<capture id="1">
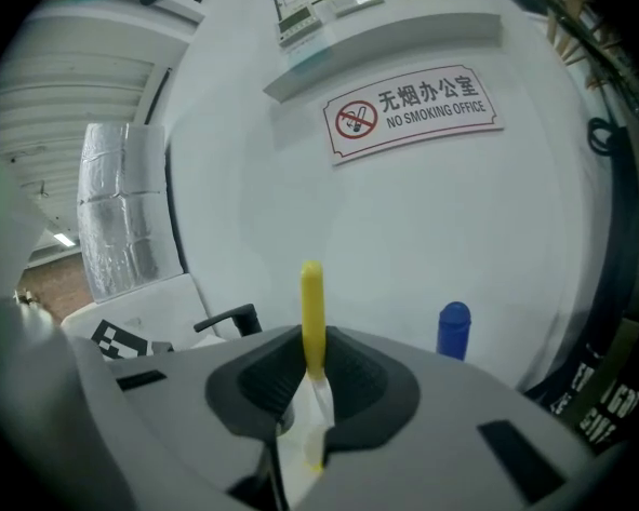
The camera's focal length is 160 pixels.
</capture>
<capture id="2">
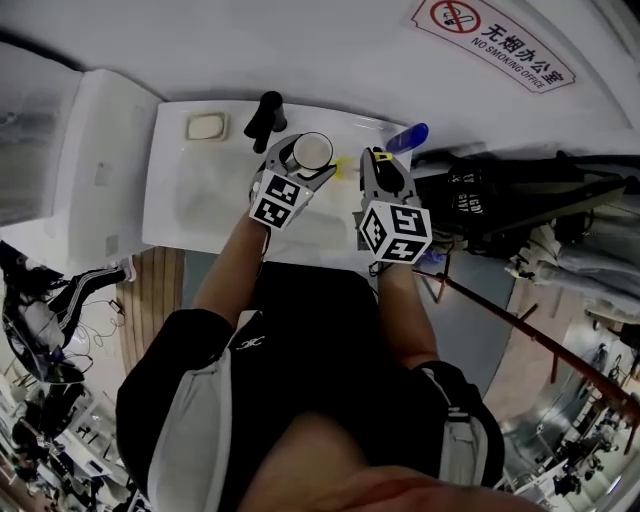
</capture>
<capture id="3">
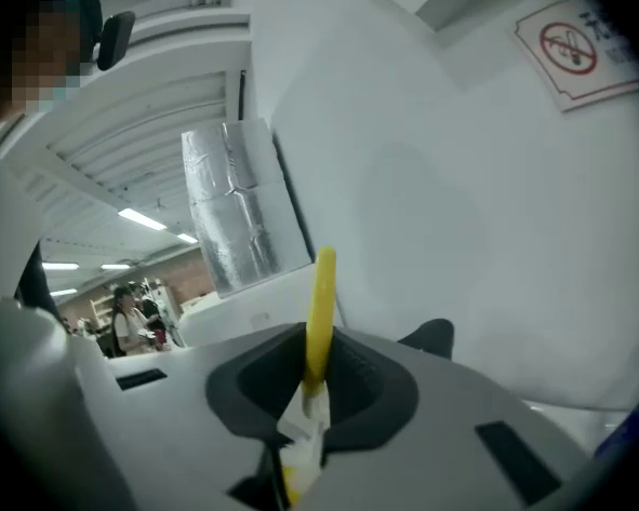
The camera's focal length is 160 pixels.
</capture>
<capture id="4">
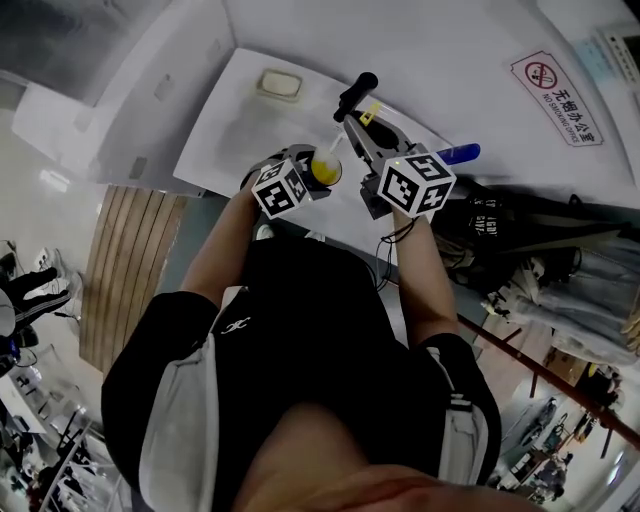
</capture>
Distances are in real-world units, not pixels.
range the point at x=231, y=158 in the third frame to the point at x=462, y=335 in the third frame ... 838 mm.
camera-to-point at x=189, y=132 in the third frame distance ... 461 mm.
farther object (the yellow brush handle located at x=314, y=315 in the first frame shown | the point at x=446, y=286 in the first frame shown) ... The point at x=446, y=286 in the first frame shown.
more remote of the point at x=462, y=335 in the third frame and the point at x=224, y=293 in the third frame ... The point at x=224, y=293 in the third frame.
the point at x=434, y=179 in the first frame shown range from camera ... 173 mm.
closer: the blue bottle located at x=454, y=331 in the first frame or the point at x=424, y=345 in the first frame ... The blue bottle located at x=454, y=331 in the first frame.
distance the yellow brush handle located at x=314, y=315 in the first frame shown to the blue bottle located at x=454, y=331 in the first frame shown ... 128 mm.
